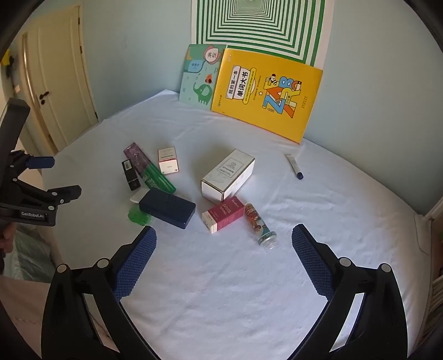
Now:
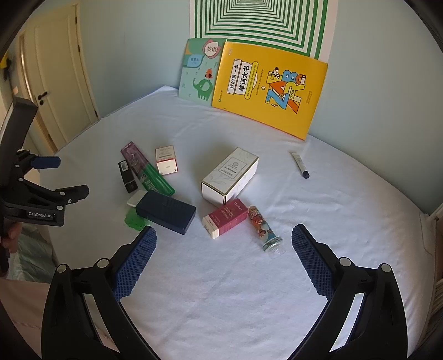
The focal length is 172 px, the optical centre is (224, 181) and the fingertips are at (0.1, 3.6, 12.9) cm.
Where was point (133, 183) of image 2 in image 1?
[136, 182]
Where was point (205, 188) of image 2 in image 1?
[205, 186]
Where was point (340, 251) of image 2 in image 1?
[335, 248]
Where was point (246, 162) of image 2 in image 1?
[243, 162]
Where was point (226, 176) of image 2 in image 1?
[225, 175]
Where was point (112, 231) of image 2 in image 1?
[115, 226]
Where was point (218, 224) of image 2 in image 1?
[217, 219]
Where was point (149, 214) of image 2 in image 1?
[152, 209]
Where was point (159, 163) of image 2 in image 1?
[161, 163]
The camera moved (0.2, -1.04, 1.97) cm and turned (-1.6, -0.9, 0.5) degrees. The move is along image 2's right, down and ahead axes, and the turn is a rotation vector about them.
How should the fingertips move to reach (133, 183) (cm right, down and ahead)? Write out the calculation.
Same point in image 1: (136, 182)
Lens distortion: too large to triangulate
Estimated depth ≈ 29.5 cm
Right of the camera ≈ -17.3 cm
Down from the camera ≈ 0.4 cm
Offset = (right, down, depth) − fingertips = (-17.3, 0.4, 29.5) − (0.1, 3.6, 12.9) = (-17.4, -3.2, 16.6) cm
Between the fingers? no
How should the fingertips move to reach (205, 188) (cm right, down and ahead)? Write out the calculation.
Same point in image 1: (205, 186)
Lens distortion: small
Corrected for the turn = (205, 186) rotated by (1.6, 0.9, -0.5) degrees = (208, 181)
Parallax in y = 181 − 188 = -7 px, too small to triangulate
Estimated depth ≈ 26.6 cm
Right of the camera = (x − centre x) × depth ÷ focal length = (205 − 224) × 26.6 ÷ 172 = -2.9 cm
Down from the camera = (y − centre y) × depth ÷ focal length = (188 − 181) × 26.6 ÷ 172 = 1.1 cm
Offset = (right, down, depth) − fingertips = (-2.9, 1.1, 26.6) − (0.1, 3.6, 12.9) = (-3.0, -2.5, 13.7) cm
Between the fingers? no
